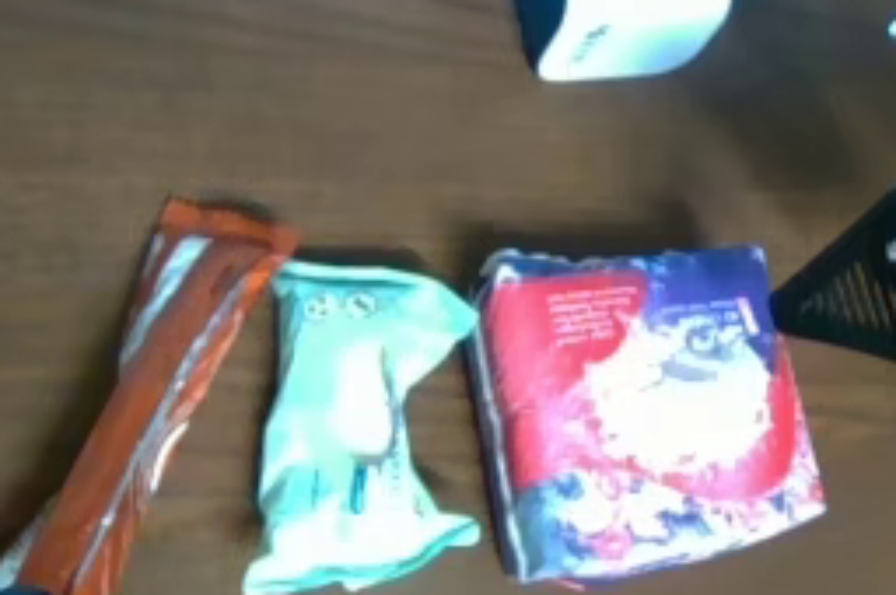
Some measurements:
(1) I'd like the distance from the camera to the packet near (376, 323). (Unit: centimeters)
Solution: I'd say 41.9 centimetres.
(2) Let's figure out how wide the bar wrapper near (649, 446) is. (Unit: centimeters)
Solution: About 13.0 centimetres across.
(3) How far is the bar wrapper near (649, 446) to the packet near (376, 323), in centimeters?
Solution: Just about 11.2 centimetres.
